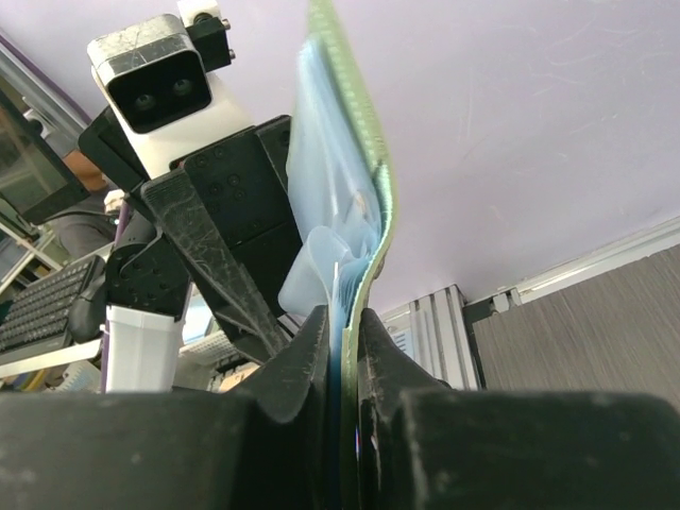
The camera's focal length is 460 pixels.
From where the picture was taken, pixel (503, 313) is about sixty-nine centimetres away.
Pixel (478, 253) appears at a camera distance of seventy-five centimetres.
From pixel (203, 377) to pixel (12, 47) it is seventy-one centimetres.
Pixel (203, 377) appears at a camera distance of one hundred three centimetres.
